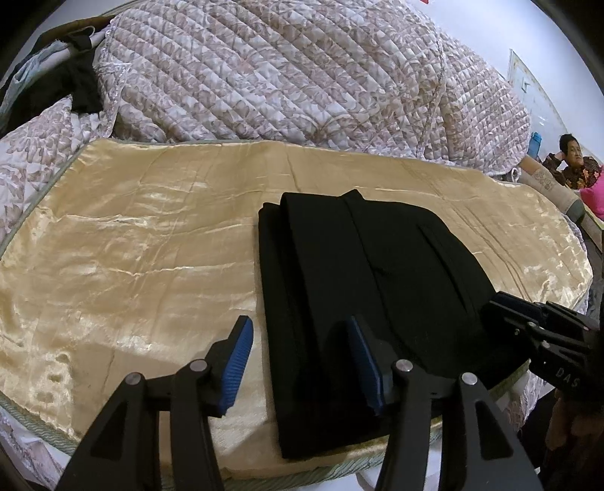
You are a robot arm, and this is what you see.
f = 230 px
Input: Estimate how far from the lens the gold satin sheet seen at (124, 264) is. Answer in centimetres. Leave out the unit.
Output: 16.7
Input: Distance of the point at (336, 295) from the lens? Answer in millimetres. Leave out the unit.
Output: 135
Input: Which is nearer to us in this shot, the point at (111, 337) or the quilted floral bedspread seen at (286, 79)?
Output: point at (111, 337)
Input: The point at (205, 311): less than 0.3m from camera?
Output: yes
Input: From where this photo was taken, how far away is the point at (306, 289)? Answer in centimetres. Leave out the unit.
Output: 13.6
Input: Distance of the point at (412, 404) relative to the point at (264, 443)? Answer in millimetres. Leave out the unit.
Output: 80
